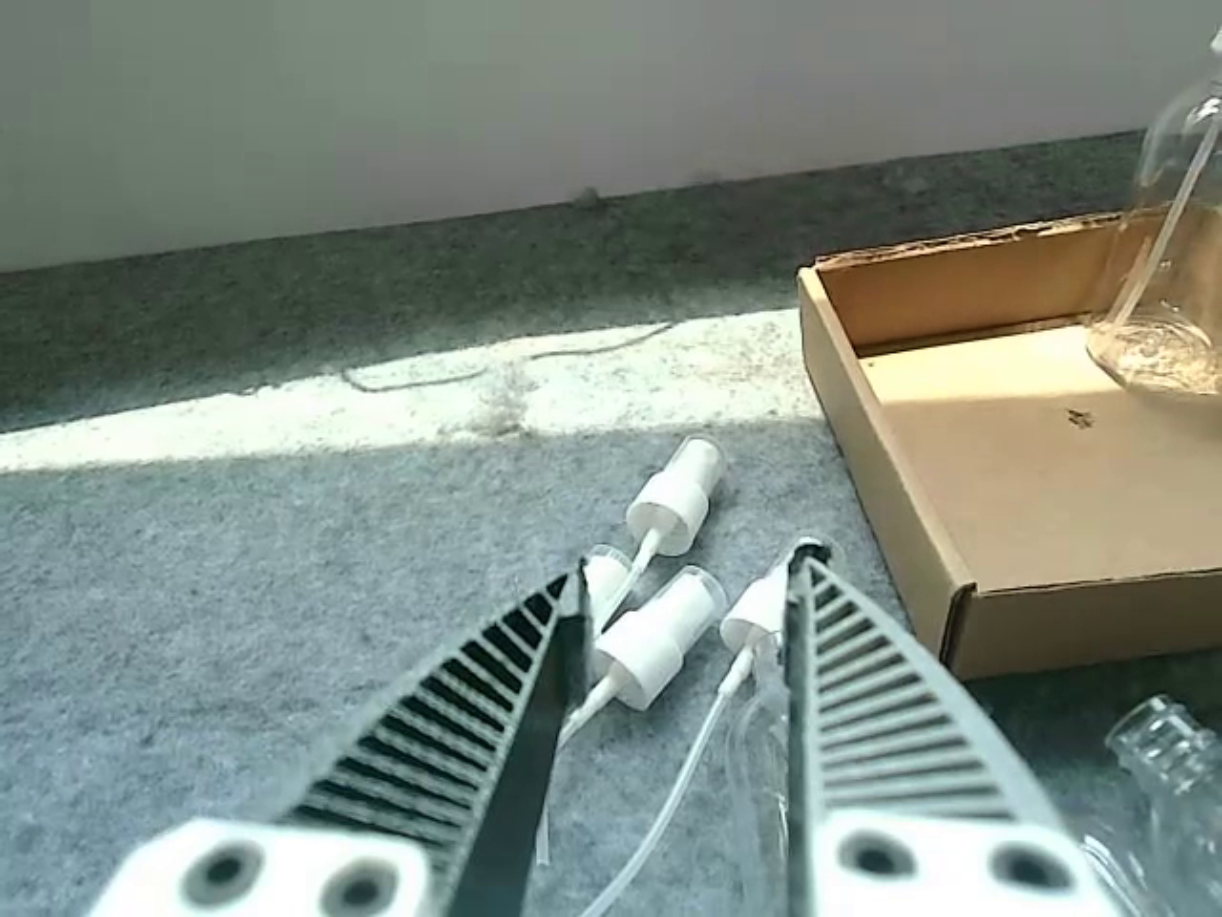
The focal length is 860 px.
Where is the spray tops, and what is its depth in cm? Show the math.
Position in the image: (659, 640)
Endpoints: (615, 682), (709, 574)
Size in pixels = sqrt((709 - 615)^2 + (682 - 574)^2) = 143 px
Real size ≈ 4.3 cm
Depth = focal length * real size / size in pixels = 860 * 4.3 / 143 = 25.9 cm
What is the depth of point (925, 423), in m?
0.30
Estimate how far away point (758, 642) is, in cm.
23.4
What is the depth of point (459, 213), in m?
0.47
